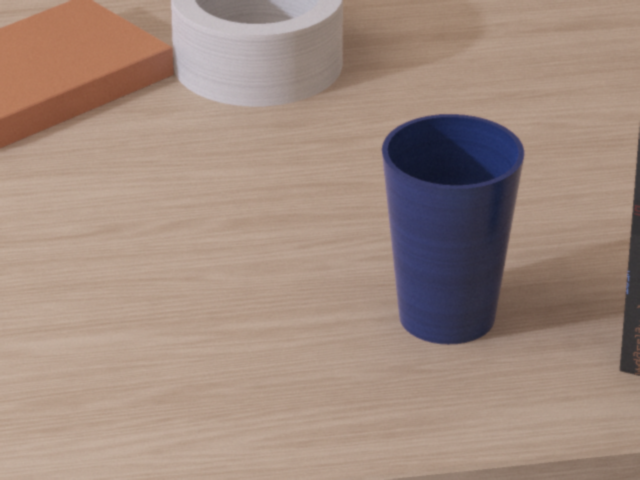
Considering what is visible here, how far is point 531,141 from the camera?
152.3 cm

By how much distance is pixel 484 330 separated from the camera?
4.461ft

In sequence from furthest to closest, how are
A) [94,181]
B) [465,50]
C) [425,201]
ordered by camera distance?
[465,50] > [94,181] > [425,201]

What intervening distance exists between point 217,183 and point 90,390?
20.3 cm

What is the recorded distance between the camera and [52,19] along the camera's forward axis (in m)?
1.60

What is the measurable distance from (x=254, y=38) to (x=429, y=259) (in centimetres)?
26.1

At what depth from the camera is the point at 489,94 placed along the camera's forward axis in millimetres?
1568

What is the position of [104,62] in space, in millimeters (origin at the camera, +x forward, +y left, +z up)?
(1557, 127, 105)

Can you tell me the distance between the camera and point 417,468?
1270 millimetres

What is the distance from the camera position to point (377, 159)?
4.941 feet

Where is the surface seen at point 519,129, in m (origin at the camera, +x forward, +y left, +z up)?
(1.534, -0.116, 0.064)

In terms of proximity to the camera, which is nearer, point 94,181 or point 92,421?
point 92,421

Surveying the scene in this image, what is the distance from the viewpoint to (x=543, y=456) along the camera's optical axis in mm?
1278

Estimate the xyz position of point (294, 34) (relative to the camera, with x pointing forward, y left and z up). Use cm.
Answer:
(153.4, 1.5, 12.0)

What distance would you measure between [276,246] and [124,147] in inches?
5.34

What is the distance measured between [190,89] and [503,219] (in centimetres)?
31.5

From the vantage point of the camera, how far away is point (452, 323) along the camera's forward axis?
4.417 feet

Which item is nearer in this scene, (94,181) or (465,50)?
(94,181)

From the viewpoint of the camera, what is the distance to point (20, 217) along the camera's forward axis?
1.45 metres

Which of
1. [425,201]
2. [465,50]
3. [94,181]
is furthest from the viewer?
[465,50]

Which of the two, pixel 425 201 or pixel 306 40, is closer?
pixel 425 201

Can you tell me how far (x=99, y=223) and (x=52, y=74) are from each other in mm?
135

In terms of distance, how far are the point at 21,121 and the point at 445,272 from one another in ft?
1.03
